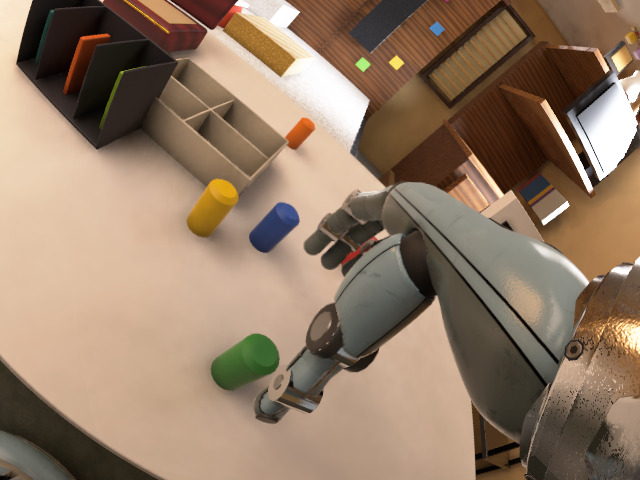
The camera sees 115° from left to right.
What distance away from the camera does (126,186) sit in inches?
10.00

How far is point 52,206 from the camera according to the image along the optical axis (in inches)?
7.44

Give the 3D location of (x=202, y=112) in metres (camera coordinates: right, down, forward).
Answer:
(-0.137, -0.148, 0.333)

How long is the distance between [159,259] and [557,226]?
2663 mm

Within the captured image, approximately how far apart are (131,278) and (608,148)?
2.498m

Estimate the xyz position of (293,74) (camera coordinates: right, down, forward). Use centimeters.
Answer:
(-14.4, -89.8, 156.5)

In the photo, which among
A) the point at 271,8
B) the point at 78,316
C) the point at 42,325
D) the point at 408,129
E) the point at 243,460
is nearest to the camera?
the point at 42,325

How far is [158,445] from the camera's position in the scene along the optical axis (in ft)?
0.514

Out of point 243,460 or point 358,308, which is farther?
point 243,460

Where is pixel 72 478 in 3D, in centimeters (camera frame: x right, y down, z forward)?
(-51.5, 49.7, 38.3)

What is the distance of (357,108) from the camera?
6.865 ft

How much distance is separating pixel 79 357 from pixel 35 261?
0.076 metres

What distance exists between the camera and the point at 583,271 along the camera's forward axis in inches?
62.27

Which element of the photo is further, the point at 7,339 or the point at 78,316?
the point at 78,316

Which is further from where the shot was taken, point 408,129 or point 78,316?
point 408,129

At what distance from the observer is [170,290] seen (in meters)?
0.233

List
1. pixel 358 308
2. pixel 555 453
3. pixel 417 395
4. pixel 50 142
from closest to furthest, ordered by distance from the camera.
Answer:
1. pixel 555 453
2. pixel 358 308
3. pixel 50 142
4. pixel 417 395

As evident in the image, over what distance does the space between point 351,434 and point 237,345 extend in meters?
0.158

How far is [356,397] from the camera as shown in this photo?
300mm

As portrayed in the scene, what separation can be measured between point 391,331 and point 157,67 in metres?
0.290

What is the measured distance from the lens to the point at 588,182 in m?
1.691

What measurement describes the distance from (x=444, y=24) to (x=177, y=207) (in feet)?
9.727

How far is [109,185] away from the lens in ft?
0.789
